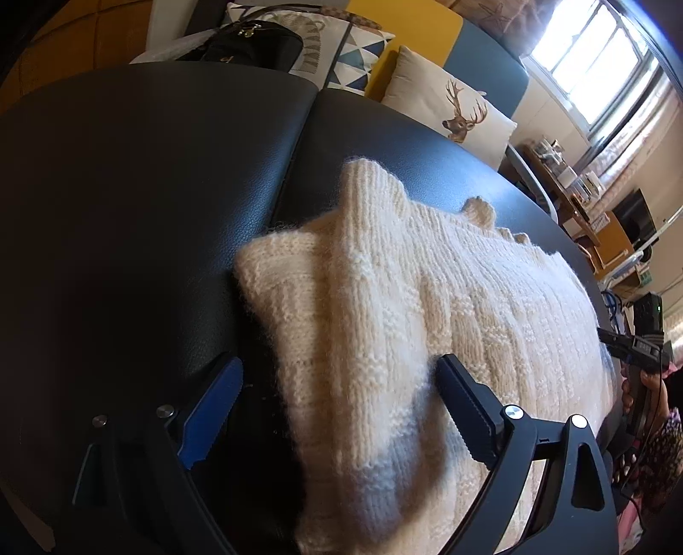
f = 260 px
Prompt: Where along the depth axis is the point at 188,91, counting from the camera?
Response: 21.1 cm

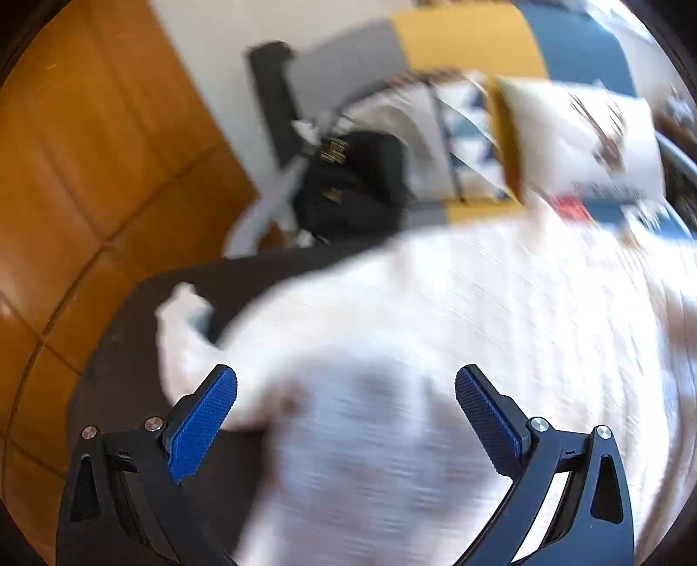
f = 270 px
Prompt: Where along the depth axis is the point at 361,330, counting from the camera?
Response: 18.7 cm

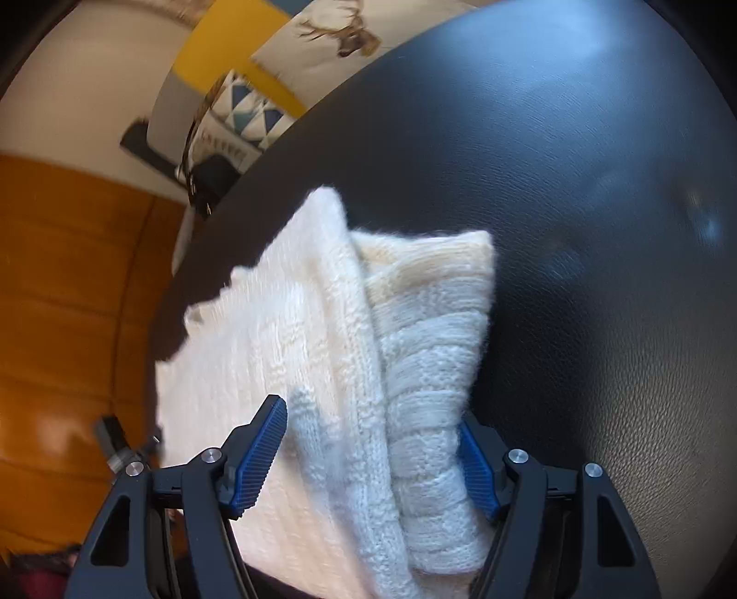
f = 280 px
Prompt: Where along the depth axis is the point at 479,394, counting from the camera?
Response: 10.3 cm

